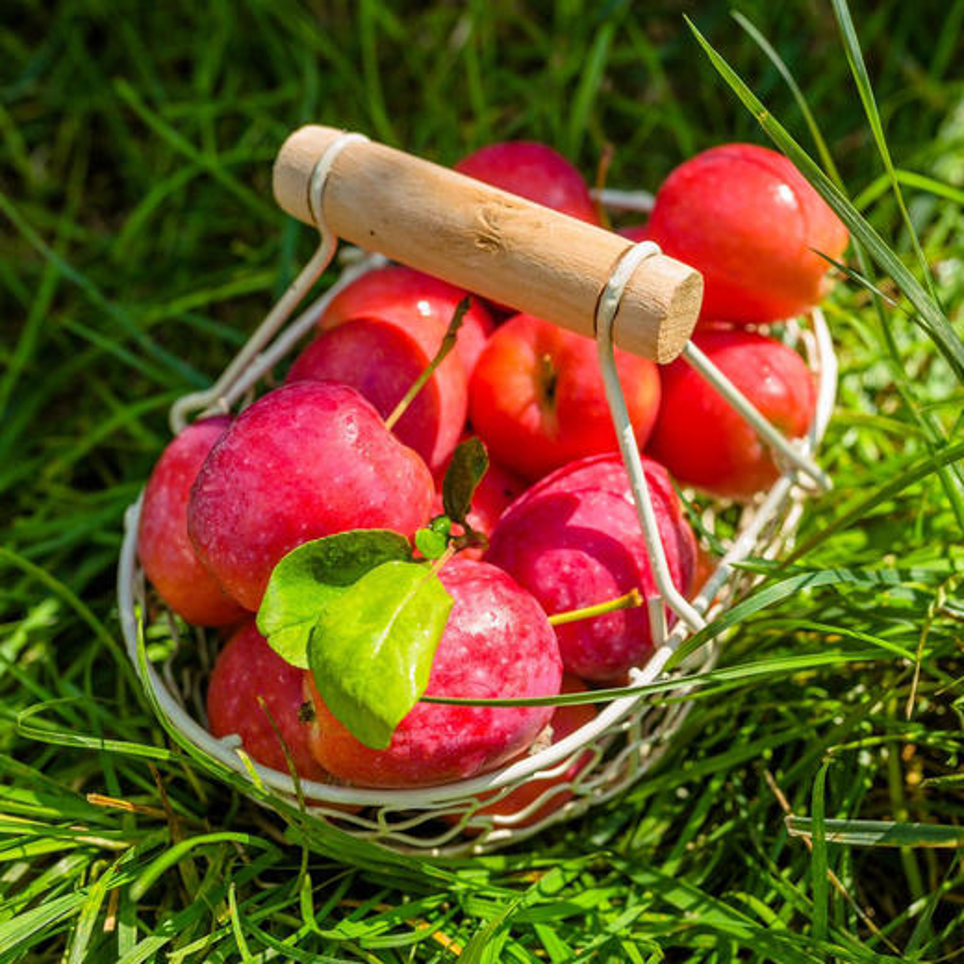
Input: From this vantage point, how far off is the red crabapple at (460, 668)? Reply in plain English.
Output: Approximately 32.7 centimetres.
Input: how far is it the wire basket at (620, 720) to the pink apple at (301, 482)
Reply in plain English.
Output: ~8.6 centimetres
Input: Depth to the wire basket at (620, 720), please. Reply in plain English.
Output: Close to 35.0 centimetres.
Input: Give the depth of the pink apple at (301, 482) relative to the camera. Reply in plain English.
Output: Somewhere near 33.5 centimetres.
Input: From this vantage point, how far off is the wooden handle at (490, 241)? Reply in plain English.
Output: The camera is 33.9 centimetres from the wooden handle at (490, 241).
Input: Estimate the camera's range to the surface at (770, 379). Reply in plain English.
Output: That's 38.3 centimetres.
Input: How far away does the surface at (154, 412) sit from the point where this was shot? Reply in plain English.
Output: That's 48.4 centimetres.
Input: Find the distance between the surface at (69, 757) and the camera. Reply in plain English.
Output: 40.6 centimetres, roughly.
